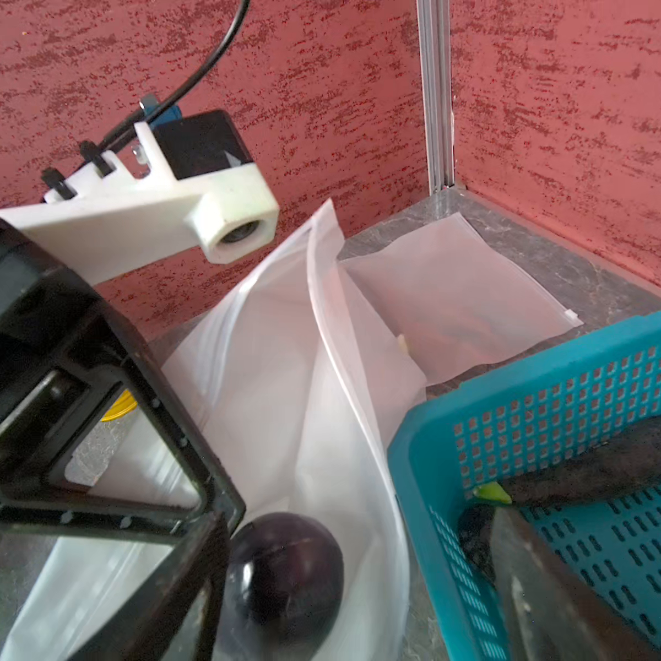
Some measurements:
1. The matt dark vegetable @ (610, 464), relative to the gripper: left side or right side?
right
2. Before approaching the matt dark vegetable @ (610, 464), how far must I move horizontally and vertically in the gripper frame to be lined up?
right by 7.0 inches / down by 4.4 inches
